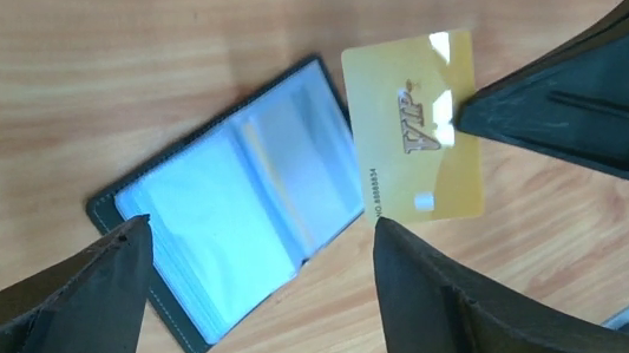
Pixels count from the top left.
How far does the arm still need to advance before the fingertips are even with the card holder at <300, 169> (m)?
approx. 0.104 m
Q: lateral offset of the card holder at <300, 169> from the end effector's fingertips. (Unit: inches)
0.8 in to the right
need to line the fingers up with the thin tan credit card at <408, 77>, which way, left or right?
right
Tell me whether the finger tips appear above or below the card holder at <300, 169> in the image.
below
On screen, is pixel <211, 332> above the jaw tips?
no
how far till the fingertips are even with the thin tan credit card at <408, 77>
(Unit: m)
approx. 0.082 m
